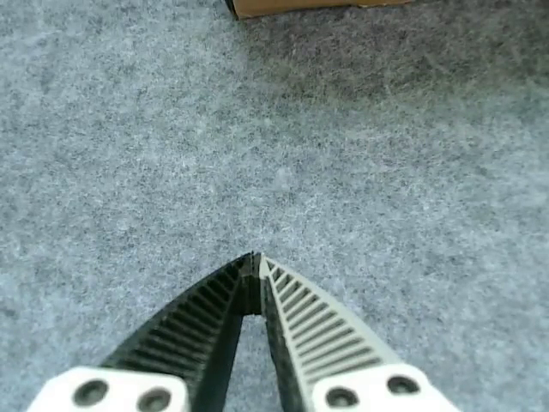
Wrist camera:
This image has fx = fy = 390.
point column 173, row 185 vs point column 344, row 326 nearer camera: Point column 344, row 326.
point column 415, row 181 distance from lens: 141 mm.
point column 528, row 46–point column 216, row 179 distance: 127 mm.
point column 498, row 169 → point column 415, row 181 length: 29 mm.
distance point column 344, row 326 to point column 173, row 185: 88 mm.
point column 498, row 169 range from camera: 139 mm.
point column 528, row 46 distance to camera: 144 mm.
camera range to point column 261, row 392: 132 mm.
